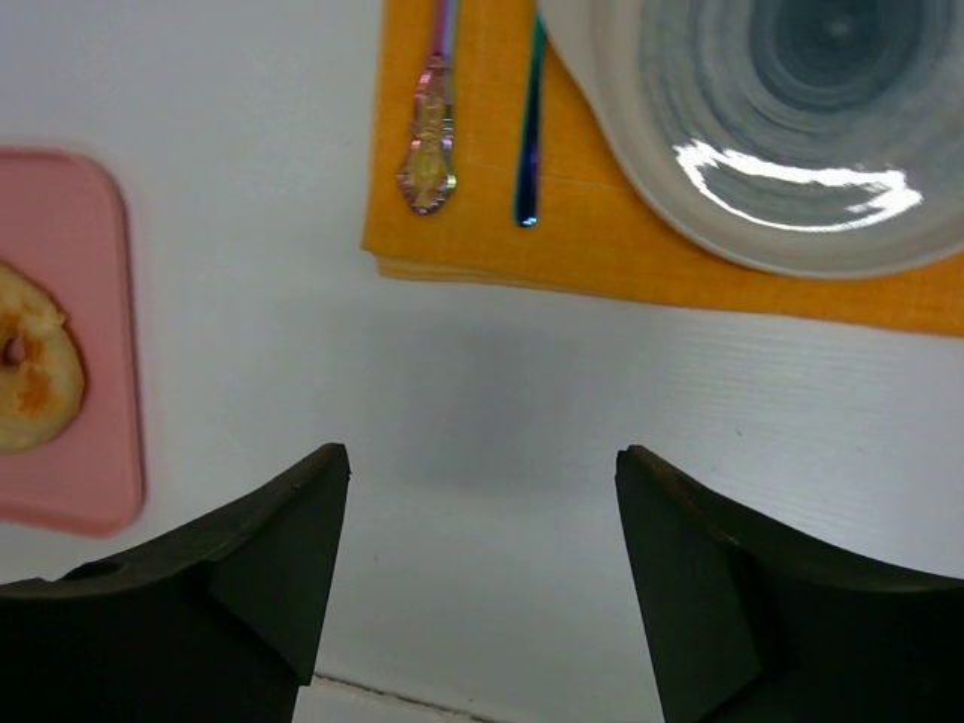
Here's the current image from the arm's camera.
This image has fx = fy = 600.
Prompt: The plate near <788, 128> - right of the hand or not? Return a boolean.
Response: true

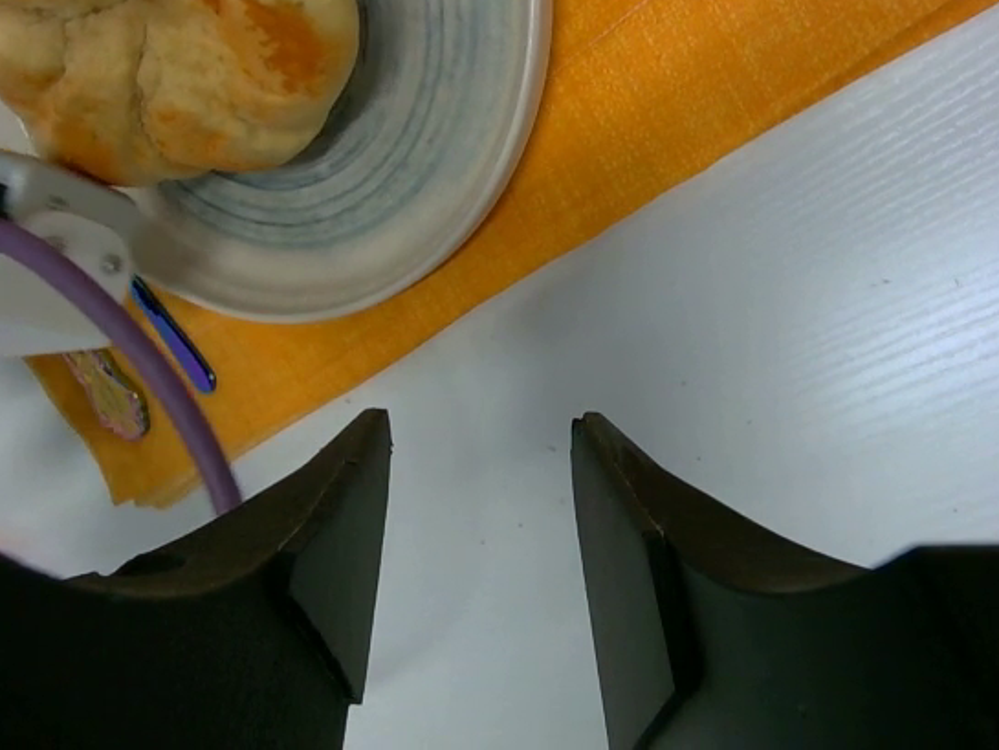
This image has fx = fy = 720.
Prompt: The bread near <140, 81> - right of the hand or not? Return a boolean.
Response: false

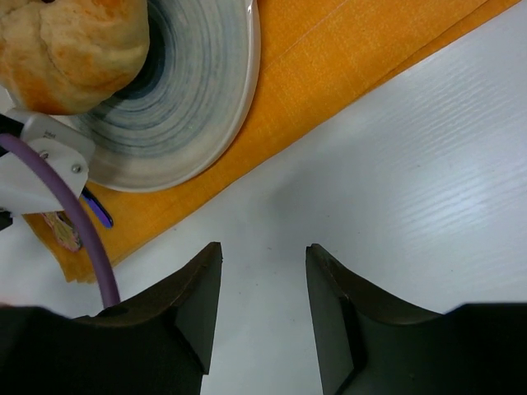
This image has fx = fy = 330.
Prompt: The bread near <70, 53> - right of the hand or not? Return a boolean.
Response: false

